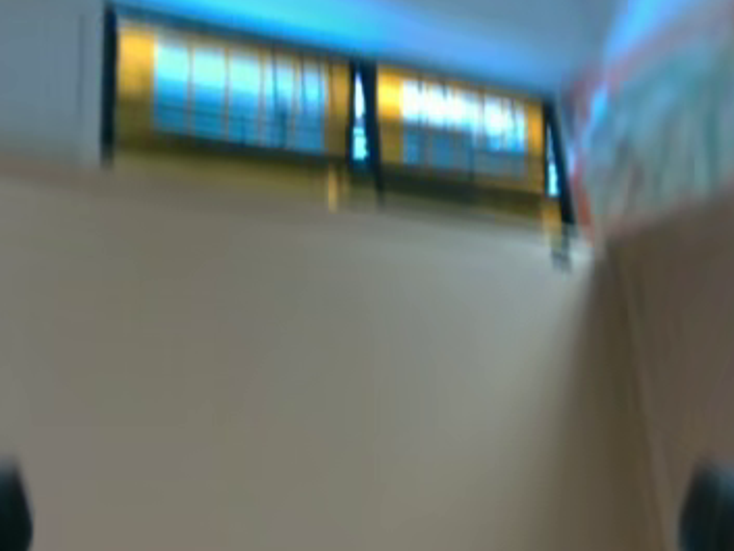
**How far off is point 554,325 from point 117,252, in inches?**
26.0 in.

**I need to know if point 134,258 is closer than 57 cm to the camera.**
No.

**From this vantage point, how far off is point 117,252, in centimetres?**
77.1 cm.

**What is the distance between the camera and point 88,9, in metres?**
1.754 m.

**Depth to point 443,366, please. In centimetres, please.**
94.5 cm.

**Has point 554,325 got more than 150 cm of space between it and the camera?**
No.

